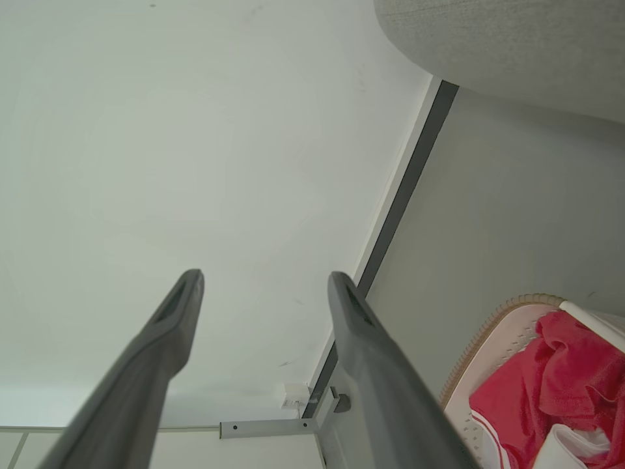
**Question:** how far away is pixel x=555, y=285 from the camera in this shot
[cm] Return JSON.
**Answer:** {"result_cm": 47.7}

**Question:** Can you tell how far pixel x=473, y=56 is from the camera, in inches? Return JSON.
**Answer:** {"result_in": 11.1}

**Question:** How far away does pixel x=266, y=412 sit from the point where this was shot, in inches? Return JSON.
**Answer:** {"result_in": 44.3}

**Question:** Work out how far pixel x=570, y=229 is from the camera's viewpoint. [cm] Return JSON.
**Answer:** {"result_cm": 46.8}

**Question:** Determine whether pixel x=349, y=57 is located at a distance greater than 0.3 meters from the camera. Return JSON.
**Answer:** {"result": true}

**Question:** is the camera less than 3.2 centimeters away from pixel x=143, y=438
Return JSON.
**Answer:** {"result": false}

